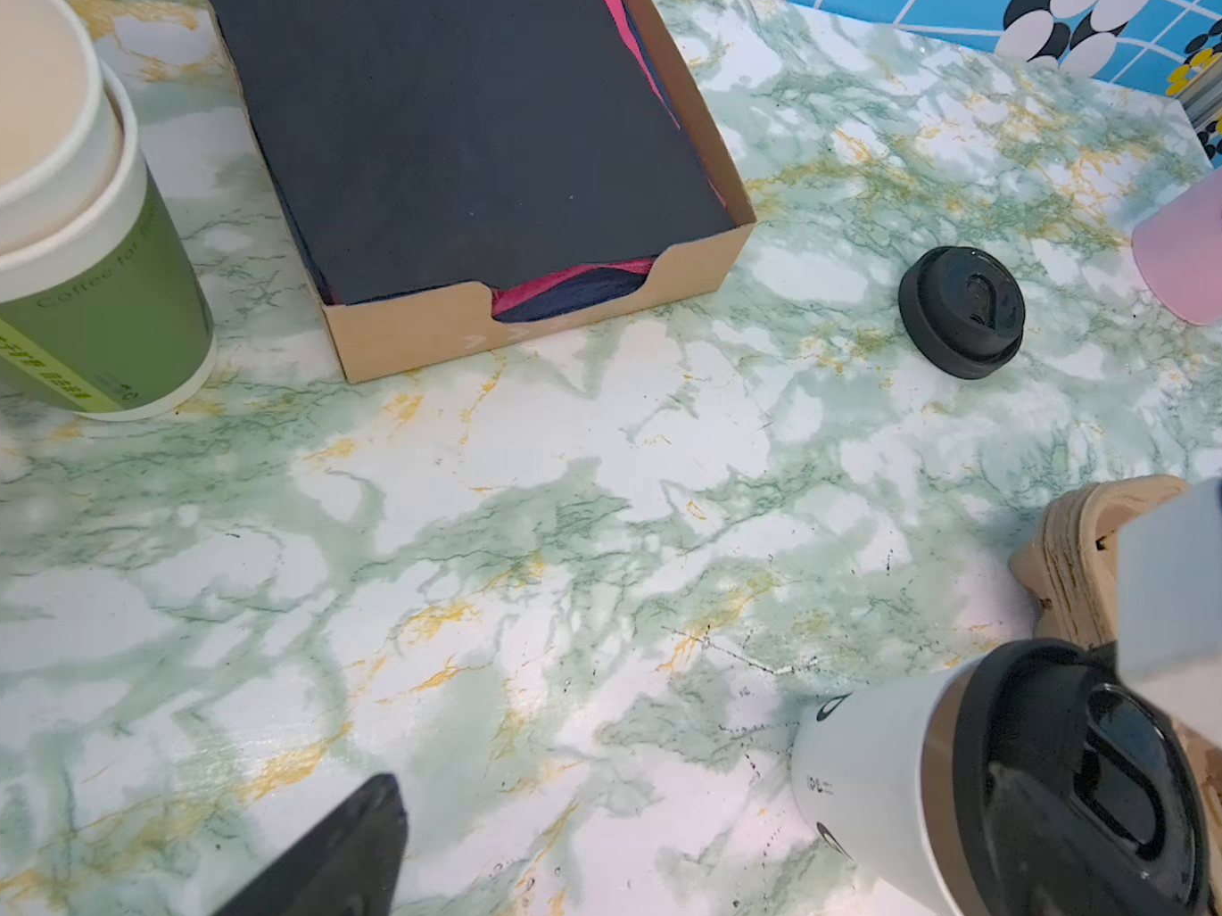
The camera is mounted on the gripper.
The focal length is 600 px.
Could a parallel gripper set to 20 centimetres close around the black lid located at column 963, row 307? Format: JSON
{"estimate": true}
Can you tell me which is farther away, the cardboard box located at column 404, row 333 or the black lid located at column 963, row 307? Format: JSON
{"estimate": "black lid"}
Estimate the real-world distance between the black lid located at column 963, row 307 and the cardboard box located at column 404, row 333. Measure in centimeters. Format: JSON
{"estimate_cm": 33.4}
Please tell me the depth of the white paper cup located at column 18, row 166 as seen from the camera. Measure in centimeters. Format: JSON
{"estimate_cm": 15.4}
